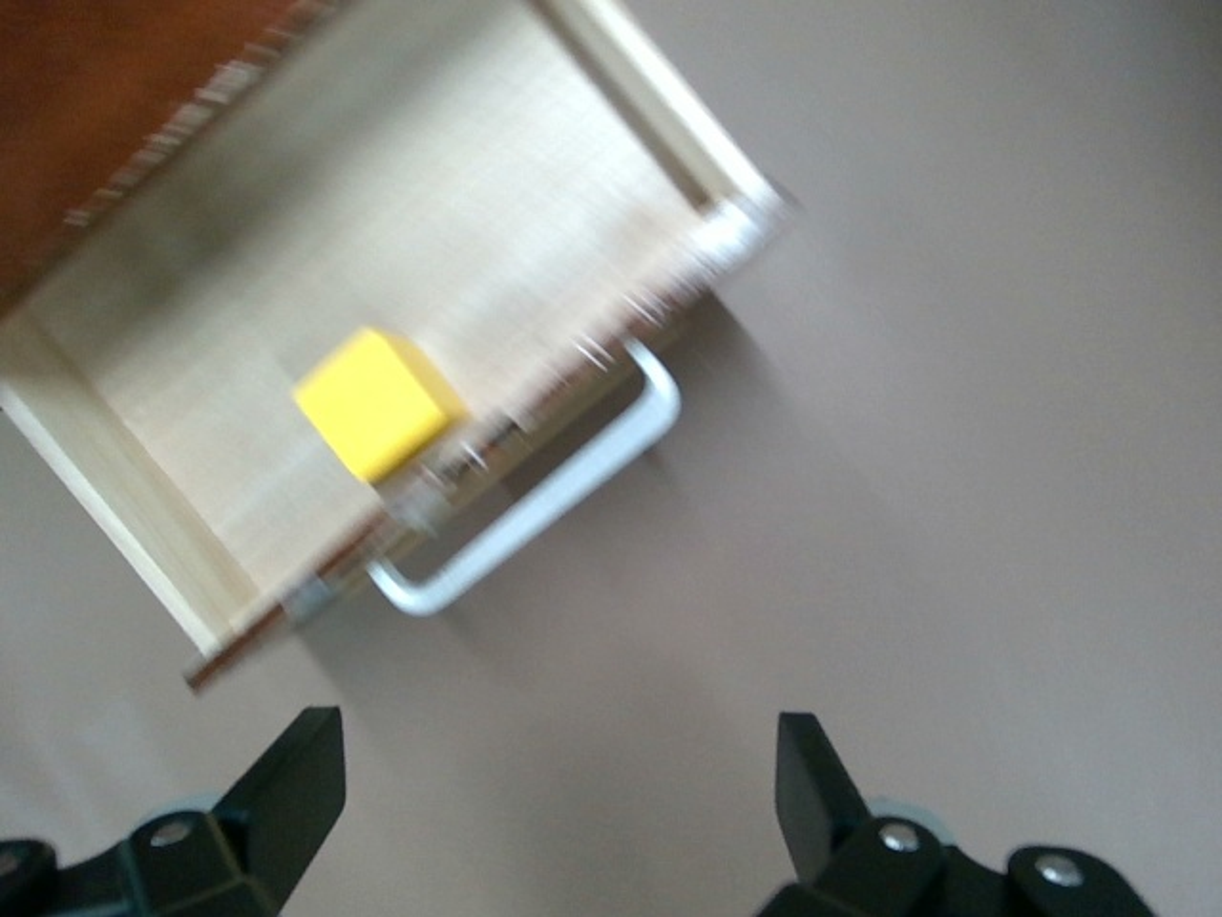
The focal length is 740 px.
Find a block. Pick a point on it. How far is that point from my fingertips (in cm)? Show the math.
Where the fingertips would meet: pixel (567, 730), depth ≈ 16.4 cm
Block: pixel (379, 402), depth ≈ 31.4 cm
Forward = object depth − fingertip depth = 31.4 − 16.4 = 15.0 cm
Right of the fingertips ≈ -9.0 cm
Down from the fingertips ≈ -8.5 cm
Distance = √(forward² + right² + down²) = √(15.0² + (-9.0)² + (-8.5)²) = 19.4 cm
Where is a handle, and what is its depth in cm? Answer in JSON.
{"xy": [652, 415], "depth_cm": 32.8}
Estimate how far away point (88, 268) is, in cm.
37.0
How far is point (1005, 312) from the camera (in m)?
0.450
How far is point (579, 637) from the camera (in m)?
0.479
